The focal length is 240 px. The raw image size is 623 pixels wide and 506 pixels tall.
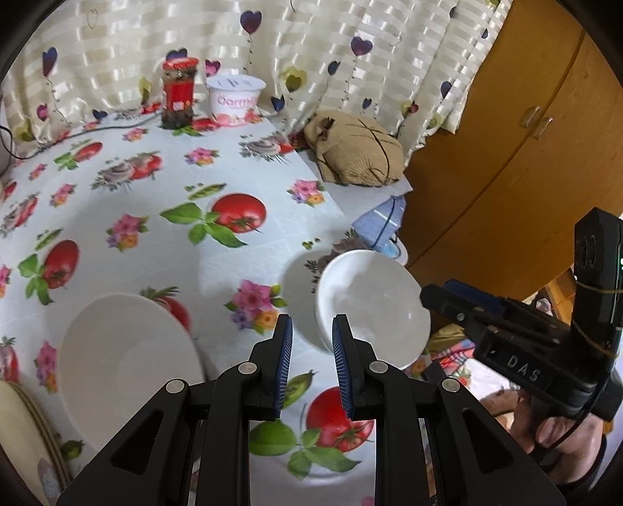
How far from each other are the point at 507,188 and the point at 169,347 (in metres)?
0.904

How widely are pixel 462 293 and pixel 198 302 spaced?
233 millimetres

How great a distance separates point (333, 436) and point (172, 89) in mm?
519

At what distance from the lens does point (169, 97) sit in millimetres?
284

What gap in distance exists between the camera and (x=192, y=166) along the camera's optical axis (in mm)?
301

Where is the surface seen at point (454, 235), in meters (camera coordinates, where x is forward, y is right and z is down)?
(0.799, 0.556, -0.100)

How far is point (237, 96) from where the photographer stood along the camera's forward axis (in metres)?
0.333

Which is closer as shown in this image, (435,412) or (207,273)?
(435,412)

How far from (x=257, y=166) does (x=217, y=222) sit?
0.129m

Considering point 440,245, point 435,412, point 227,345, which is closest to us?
point 435,412

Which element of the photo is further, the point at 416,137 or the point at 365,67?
the point at 416,137

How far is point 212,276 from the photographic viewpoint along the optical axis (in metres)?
0.224

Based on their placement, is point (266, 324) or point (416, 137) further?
point (416, 137)

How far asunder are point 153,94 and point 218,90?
20.3cm

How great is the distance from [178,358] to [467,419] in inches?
5.77

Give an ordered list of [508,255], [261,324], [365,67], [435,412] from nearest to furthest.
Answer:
[435,412] < [261,324] < [365,67] < [508,255]

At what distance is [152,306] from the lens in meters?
0.124

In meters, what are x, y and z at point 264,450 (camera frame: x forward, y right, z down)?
(0.150, -0.037, 0.158)

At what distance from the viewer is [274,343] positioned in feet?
0.309

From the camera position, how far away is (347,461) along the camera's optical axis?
0.524 ft

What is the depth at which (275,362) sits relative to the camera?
0.082m

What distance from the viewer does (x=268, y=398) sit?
0.068 metres

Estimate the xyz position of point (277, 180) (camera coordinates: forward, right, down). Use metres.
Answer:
(0.330, -0.046, -0.116)
